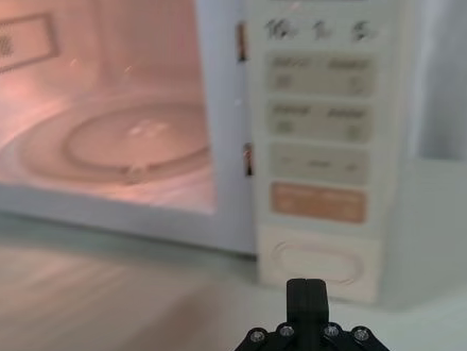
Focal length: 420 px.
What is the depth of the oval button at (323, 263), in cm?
27.4
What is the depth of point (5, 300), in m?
0.302
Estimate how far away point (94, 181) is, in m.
0.359
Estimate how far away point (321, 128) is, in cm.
23.2
